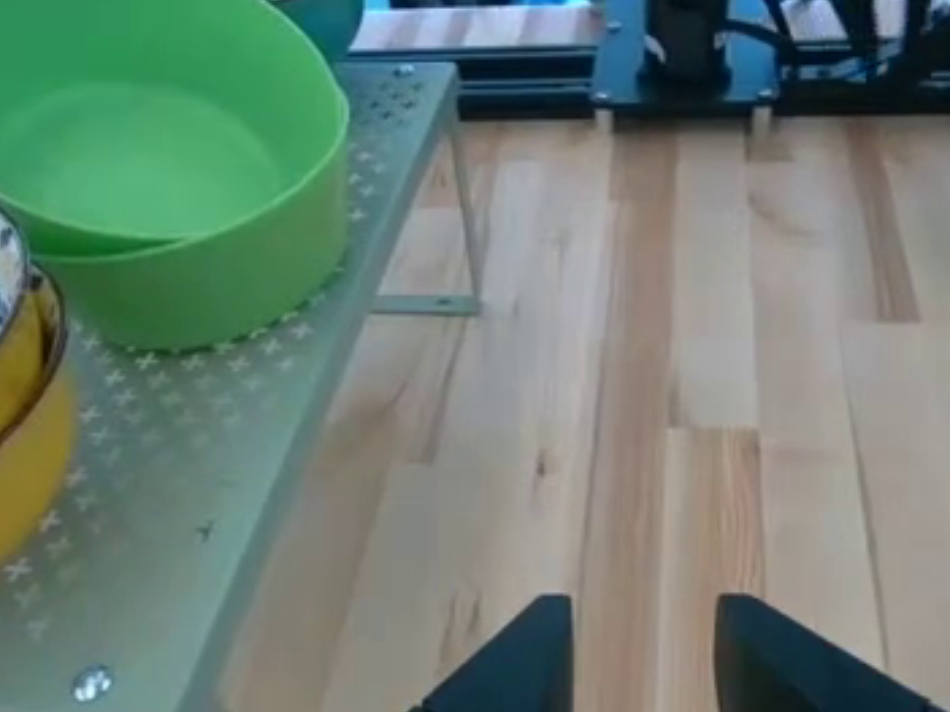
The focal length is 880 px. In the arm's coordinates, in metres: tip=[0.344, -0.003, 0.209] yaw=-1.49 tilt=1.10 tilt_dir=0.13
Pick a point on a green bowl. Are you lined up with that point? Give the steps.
Green bowl: pixel (144, 125)
Spot straight below the gripper: below the picture
Offset right in the picture ~ -0.156 m
Offset up in the picture ~ 0.227 m
Picture right, in the arm's axes = (cos(yaw), sin(yaw)) = (cos(-1.49), sin(-1.49)) = (0.081, -0.997)
Picture up, in the arm's axes = (-sin(yaw), cos(yaw)) = (0.997, 0.081)
Move = offset right * picture right + offset up * picture up = -0.156 * (0.081, -0.997) + 0.227 * (0.997, 0.081) = (0.214, 0.174) m
New position = tip + move = (0.344, -0.003) + (0.214, 0.174) = (0.558, 0.171) m
Distance to move = sqrt(0.214**2 + 0.174**2) = 0.276 m
Lined up (within 0.02 m)? 0.276 >= 0.02, so no
